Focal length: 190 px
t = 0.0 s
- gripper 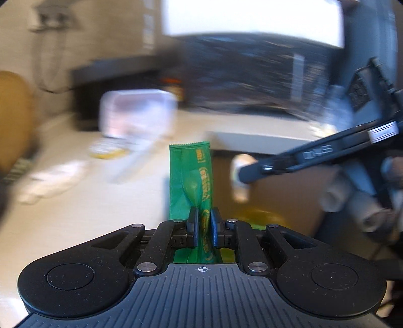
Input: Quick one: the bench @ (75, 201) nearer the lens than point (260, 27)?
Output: yep
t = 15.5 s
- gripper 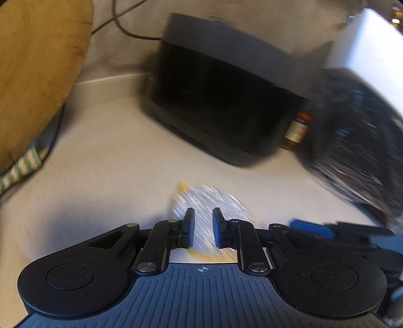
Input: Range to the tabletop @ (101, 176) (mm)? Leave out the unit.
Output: 240
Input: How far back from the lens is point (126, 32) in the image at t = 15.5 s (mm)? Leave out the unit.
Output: 315
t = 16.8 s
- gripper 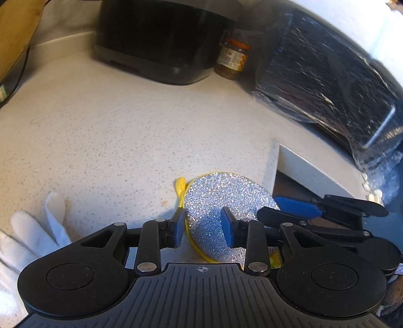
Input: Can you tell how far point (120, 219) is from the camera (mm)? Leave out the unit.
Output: 154
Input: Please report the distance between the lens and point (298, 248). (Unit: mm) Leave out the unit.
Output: 67
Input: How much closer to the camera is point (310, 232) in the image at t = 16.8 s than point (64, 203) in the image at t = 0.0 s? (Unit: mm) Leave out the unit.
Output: 182
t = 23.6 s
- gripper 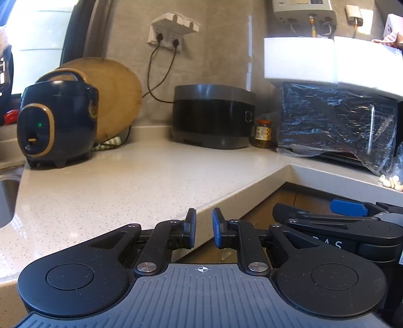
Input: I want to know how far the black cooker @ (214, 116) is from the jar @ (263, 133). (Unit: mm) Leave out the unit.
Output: 244
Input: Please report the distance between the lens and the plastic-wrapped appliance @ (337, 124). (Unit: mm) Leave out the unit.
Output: 486
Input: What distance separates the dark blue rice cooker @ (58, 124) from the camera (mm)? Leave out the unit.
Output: 267
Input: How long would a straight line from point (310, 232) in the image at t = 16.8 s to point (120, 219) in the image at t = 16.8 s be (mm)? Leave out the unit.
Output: 148
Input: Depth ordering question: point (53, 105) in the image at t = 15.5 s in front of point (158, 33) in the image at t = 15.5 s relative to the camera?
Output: yep
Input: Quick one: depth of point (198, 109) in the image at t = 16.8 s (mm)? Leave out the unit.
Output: 321
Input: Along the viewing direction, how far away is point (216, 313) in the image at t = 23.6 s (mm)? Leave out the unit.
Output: 40
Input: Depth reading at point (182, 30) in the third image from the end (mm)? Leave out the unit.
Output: 258
